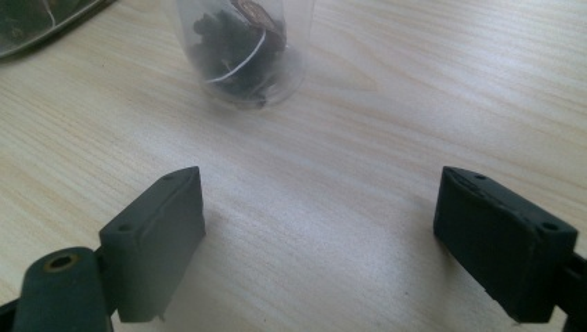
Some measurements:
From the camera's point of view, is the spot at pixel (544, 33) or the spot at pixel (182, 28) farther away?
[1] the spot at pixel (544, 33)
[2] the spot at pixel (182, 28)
1
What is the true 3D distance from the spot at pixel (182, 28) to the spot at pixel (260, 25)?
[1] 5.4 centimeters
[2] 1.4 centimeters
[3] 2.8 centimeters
3
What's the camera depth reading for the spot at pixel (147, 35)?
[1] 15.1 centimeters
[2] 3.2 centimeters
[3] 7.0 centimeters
1
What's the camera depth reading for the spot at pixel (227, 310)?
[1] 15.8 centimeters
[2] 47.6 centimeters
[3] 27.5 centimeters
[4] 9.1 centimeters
4
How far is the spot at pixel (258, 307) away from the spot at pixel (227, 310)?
0.9 centimeters
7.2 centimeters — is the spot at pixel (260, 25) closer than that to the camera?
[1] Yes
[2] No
2
